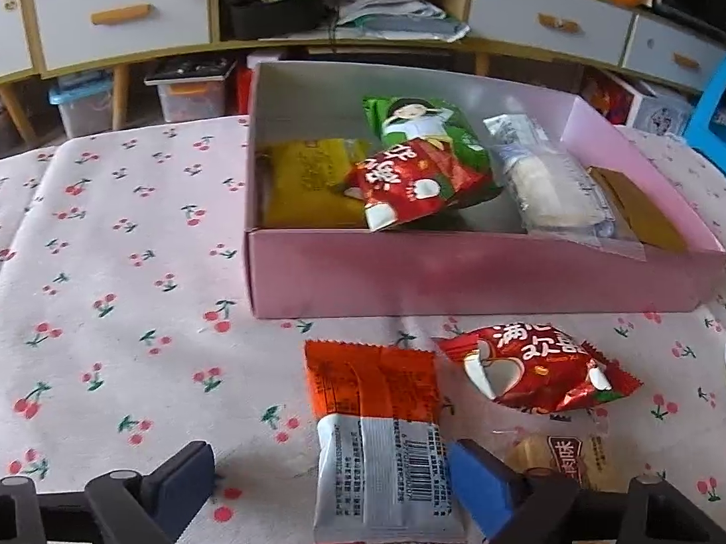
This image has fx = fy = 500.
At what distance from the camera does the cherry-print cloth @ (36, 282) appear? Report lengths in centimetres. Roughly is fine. 21 cm
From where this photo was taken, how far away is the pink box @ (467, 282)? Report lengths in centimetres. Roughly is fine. 19 cm
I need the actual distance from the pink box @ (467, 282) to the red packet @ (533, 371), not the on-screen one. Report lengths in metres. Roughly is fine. 0.05 m
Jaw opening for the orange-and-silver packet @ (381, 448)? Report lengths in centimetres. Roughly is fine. 4 cm
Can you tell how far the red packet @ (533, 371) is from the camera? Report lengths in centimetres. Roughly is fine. 16 cm
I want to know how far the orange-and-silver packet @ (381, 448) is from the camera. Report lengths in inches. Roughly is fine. 6 in
